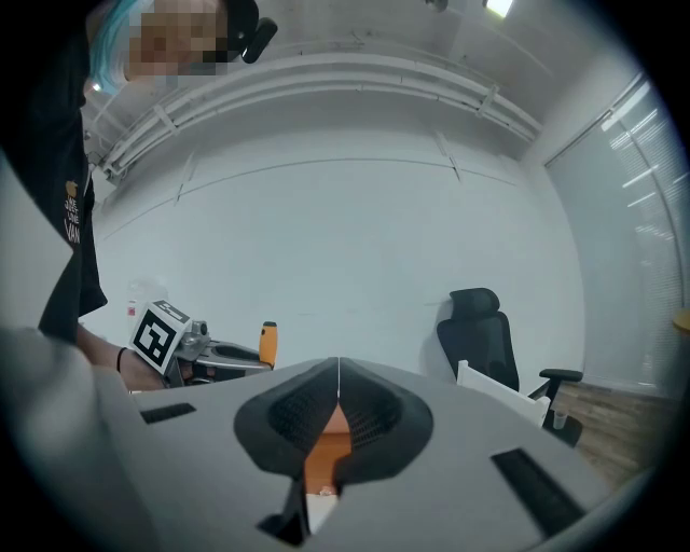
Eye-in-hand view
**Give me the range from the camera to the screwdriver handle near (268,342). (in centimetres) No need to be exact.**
22

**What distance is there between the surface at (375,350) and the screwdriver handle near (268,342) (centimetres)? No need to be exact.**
77

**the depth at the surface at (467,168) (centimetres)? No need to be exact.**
113

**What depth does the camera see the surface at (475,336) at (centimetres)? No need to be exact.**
74

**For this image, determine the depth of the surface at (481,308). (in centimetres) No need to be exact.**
78

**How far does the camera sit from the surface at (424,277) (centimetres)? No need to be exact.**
93

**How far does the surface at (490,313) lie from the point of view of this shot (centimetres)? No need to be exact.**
78

